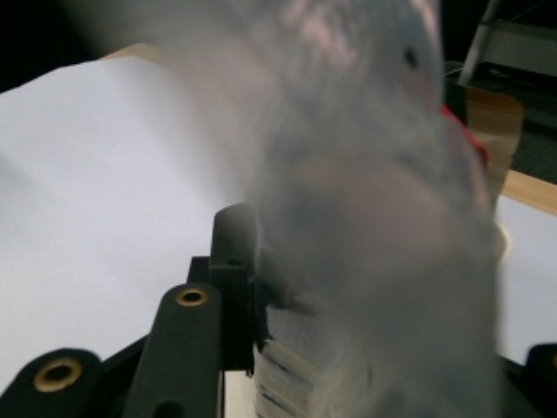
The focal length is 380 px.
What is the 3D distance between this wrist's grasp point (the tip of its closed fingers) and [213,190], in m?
0.30

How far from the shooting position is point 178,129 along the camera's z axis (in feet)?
1.61

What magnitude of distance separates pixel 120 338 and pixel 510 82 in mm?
2156

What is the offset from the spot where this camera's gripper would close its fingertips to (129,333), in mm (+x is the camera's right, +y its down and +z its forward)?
(-116, 91, 178)

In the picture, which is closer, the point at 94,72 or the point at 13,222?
the point at 13,222

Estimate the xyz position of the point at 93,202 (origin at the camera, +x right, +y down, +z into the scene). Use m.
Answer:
(-0.201, -0.007, 0.392)

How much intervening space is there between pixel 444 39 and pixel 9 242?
2162 millimetres

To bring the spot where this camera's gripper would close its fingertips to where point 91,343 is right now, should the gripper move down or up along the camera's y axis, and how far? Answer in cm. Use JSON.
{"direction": "down", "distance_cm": 9.8}

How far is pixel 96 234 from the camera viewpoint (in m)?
0.36

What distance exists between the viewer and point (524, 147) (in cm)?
155.5

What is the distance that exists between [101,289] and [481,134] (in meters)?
0.30

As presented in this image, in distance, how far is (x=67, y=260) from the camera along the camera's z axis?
1.111ft

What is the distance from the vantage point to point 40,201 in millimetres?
394

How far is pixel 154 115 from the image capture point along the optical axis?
51.5 cm

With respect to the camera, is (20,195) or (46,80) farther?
(46,80)

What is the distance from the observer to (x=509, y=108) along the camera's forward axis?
7.69 inches

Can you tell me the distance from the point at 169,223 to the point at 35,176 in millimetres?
192

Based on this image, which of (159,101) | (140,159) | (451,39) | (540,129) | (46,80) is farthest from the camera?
(451,39)

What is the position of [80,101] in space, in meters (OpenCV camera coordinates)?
(-0.299, -0.162, 0.544)

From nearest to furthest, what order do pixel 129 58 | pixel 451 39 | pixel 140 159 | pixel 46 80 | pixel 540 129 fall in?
pixel 140 159
pixel 46 80
pixel 129 58
pixel 540 129
pixel 451 39

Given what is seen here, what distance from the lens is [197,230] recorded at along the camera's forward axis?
367 mm

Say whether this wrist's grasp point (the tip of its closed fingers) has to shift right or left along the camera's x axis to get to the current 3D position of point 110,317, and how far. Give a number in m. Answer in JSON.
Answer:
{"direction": "left", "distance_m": 0.137}

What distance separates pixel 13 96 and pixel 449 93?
626 mm

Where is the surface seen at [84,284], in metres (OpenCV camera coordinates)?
(-0.173, 0.068, 0.321)

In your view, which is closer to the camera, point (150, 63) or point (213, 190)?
point (213, 190)

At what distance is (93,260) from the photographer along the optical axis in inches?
13.35

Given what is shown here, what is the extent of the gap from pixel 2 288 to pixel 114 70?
429 mm
